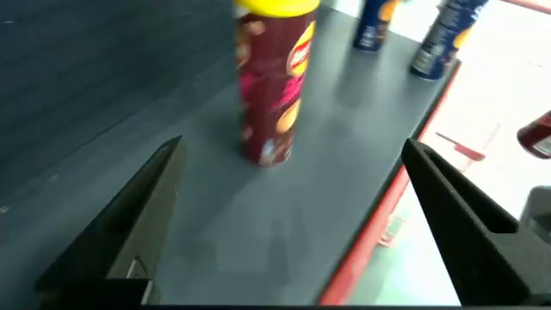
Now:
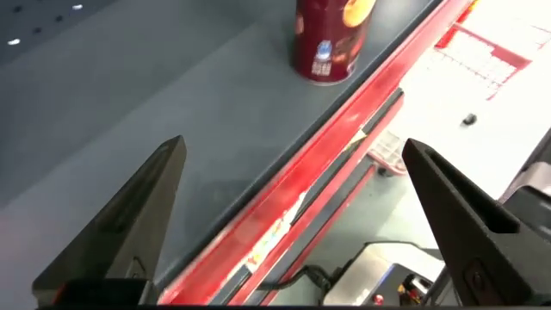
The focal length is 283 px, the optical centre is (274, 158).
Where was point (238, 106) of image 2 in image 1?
[267, 257]
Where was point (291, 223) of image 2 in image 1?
out of view
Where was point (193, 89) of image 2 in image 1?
[225, 240]
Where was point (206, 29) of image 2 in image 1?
[229, 176]
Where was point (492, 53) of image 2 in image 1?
[455, 148]
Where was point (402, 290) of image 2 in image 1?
out of view
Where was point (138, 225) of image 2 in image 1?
on the gripper
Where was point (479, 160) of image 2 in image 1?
hidden
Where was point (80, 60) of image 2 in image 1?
hidden
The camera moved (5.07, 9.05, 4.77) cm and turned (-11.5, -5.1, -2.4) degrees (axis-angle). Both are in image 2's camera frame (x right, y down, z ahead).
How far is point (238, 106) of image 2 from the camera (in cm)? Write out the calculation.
Same point in image 1: (267, 257)
Lens distortion: small
Corrected for the turn = (267, 257) rotated by (11.5, 5.1, 2.4) degrees = (289, 197)
Shift in y = 197 - 106 = 91 px
Pixels from centre = 197 - 158 = 39 px
Depth = (focal length * move down - pixels from centre * move ahead) / shift = (283 * 9.05 - 39 * 4.77) / 91 = (2561.15 - 186.03) / 91 = 2375.12 / 91 = 26.1 cm
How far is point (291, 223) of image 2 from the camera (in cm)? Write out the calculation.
Same point in image 1: out of view, so can't triangulate
Estimated depth: about 62.7 cm
